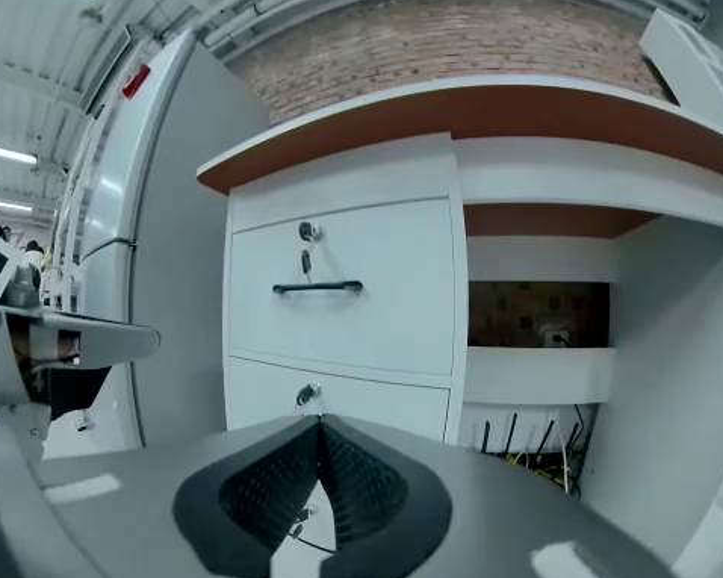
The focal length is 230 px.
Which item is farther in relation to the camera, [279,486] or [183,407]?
[183,407]

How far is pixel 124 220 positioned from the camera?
1.161ft

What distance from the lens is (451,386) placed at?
0.210 meters

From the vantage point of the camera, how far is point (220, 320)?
2.204 ft

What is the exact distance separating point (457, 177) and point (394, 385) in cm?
22.2

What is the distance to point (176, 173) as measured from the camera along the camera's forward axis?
487 mm

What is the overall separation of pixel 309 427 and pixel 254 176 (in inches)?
13.19

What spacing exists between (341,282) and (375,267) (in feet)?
0.137

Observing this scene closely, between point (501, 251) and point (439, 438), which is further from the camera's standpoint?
point (501, 251)

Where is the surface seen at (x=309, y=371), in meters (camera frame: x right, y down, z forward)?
(-0.060, 0.098, 0.255)

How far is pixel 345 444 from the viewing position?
0.263ft

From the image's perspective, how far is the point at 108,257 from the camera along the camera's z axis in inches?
13.47

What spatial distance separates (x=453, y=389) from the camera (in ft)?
0.687

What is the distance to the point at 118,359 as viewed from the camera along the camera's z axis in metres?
0.091

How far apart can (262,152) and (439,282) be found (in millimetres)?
256

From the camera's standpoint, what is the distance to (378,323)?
0.236 meters

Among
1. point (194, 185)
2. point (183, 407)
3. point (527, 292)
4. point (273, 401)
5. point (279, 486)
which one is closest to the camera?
point (279, 486)

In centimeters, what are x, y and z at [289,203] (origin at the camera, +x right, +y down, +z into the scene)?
(-9.1, -11.4, 28.1)

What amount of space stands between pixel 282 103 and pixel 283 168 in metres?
1.139

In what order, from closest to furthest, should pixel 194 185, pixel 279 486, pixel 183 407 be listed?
pixel 279 486, pixel 183 407, pixel 194 185

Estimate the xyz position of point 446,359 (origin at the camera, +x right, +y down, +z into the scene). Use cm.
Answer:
(8.4, 6.7, 21.4)

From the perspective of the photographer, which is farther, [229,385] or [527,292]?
[527,292]

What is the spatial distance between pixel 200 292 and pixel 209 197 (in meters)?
0.320
